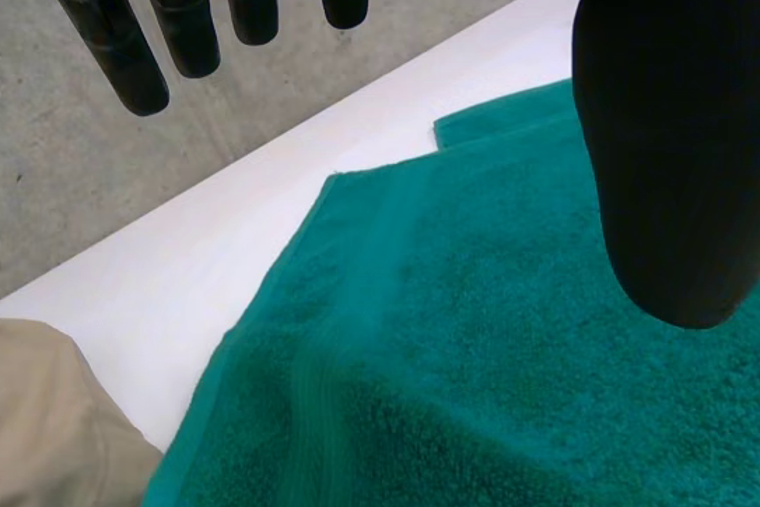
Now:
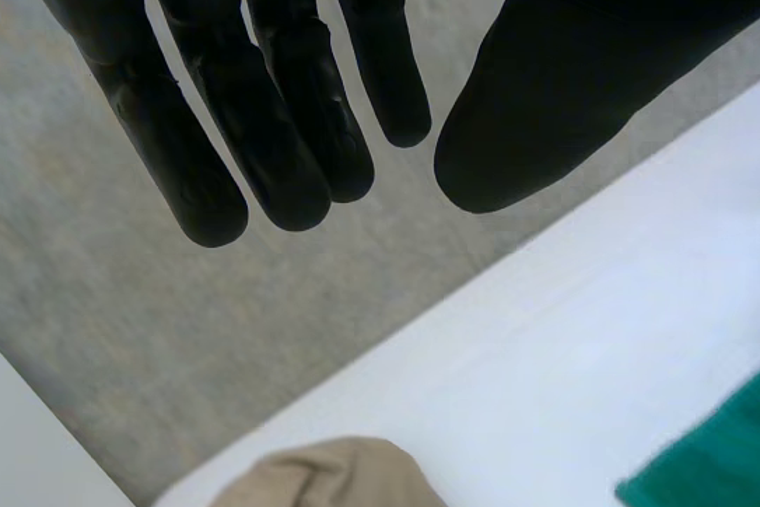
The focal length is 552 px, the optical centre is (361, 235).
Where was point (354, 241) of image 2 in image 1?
[60, 107]
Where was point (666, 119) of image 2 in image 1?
[433, 19]
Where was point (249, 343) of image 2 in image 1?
out of view
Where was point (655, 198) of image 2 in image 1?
[415, 85]
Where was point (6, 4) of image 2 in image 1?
out of view
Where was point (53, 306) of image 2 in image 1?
out of view
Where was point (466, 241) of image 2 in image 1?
[212, 125]
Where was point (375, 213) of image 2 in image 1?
[90, 74]
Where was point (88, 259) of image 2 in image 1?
out of view
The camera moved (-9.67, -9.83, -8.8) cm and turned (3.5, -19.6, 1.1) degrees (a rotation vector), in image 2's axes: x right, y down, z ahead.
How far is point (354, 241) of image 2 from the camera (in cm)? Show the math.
In image 1: (60, 107)
Lens distortion: small
With the camera's turn undone = (60, 107) rotated by (-3.5, 19.6, -1.1) degrees = (274, 158)
Parallax in y = 158 − 241 = -83 px
Pixels from centre = 158 − 235 = -77 px
Depth = (focal length × move down − pixels from centre × move ahead) / parallax = (552 × (-9.83) − (-77) × (-8.8)) / (-83) = (-5426.16 − 677.6) / (-83) = -6103.76 / (-83) = 73.5 cm
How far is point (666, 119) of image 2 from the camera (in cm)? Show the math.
In image 1: (433, 19)
Lens distortion: small
With the camera's turn undone = (433, 19) rotated by (-3.5, 19.6, -1.1) degrees = (634, 33)
Parallax in y = 33 − 119 = -86 px
Pixels from centre = 33 − 235 = -202 px
Depth = (focal length × move down − pixels from centre × move ahead) / parallax = (552 × (-9.83) − (-202) × (-8.8)) / (-86) = (-5426.16 − 1777.6) / (-86) = -7203.76 / (-86) = 83.8 cm
